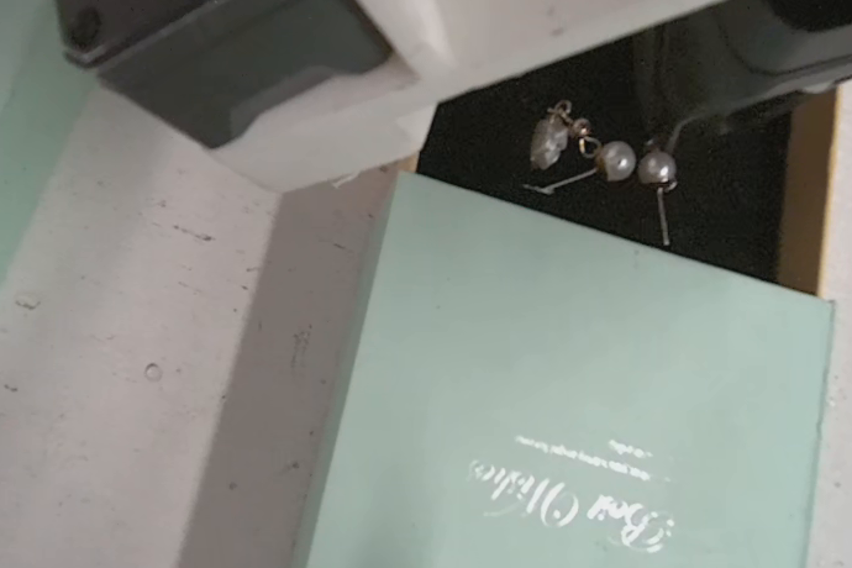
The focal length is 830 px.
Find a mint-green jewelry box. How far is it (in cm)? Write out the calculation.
Position in the image: (548, 564)
Endpoints: (329, 438), (804, 555)
Size in pixels = √((804 - 329)² + (555 - 438)²) = 489 px
True size ≈ 9.2 cm
Depth = focal length × true size / size in pixels = 830 × 9.2 / 489 = 15.6 cm
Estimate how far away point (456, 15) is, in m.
0.093
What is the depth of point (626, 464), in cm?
15.3
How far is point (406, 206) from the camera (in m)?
0.157
